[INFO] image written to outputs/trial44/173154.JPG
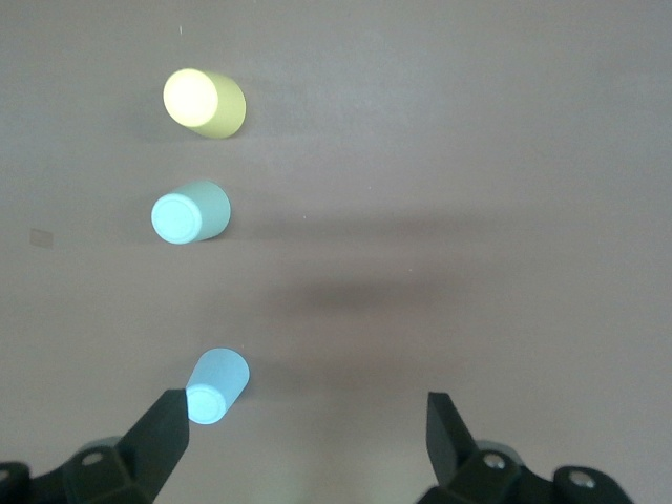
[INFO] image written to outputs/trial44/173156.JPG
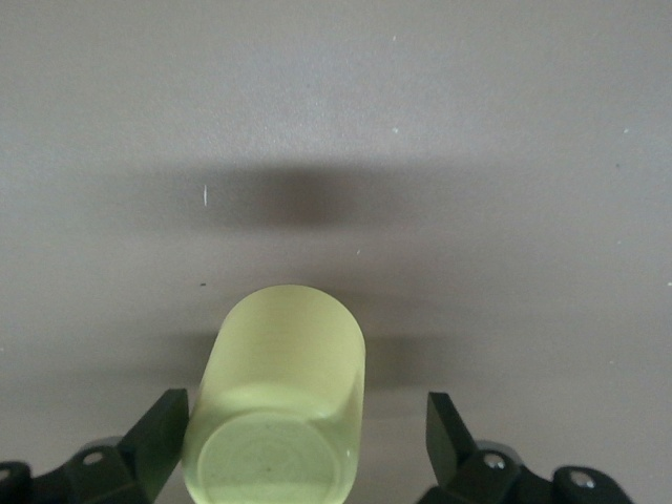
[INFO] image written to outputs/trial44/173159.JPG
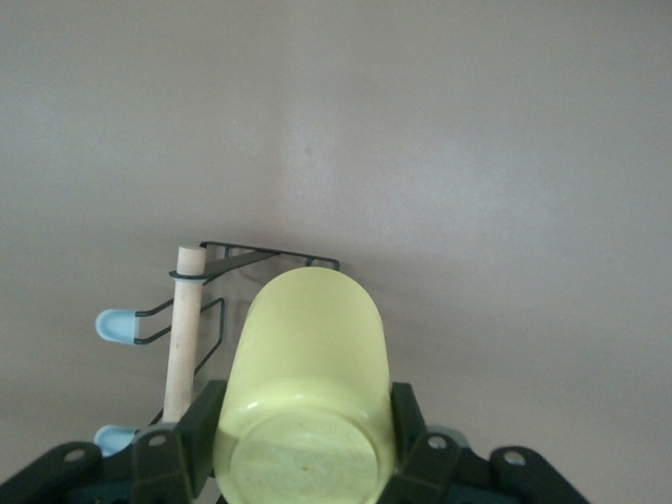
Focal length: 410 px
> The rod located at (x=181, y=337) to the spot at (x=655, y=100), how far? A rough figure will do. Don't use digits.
Four hundred fifteen millimetres.
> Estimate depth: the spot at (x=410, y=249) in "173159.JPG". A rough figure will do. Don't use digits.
Three hundred seventy-two millimetres.
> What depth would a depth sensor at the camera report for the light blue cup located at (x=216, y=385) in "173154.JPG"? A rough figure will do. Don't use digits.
Five hundred four millimetres.
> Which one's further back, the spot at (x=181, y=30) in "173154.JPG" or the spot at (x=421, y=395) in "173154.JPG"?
The spot at (x=421, y=395) in "173154.JPG".
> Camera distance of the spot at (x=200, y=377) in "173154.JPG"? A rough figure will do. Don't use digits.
Five hundred twelve millimetres.
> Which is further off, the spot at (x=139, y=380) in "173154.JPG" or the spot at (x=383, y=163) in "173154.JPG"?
The spot at (x=139, y=380) in "173154.JPG".
